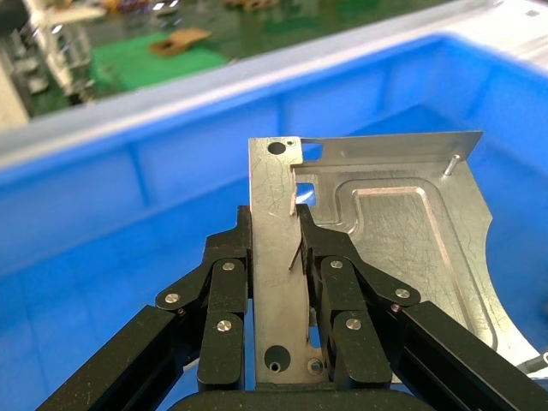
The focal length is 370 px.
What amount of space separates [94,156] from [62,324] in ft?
0.33

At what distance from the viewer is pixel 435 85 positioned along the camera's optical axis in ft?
1.22

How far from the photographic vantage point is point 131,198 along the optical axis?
0.816 feet

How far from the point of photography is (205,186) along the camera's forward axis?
0.28m

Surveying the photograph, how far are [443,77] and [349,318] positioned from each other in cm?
33.7

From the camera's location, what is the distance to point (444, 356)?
0.09 m

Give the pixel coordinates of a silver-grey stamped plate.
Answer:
(397, 248)

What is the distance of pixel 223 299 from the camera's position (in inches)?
4.02

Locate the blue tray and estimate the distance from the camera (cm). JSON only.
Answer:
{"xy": [98, 171], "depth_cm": 22.3}

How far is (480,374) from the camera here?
8.2cm

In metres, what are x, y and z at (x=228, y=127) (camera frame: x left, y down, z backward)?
(0.033, -0.055, -0.262)

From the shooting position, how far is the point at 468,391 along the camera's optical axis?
0.280 ft

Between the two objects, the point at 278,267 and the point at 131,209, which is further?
the point at 131,209

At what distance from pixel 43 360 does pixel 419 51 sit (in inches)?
14.38

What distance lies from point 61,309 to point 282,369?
159 mm

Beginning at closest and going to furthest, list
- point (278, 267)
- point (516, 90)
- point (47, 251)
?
point (278, 267) → point (47, 251) → point (516, 90)

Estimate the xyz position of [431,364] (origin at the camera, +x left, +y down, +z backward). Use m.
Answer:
(-0.039, 0.040, -0.095)

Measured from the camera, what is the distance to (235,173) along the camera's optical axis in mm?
292

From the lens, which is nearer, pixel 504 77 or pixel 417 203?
pixel 417 203
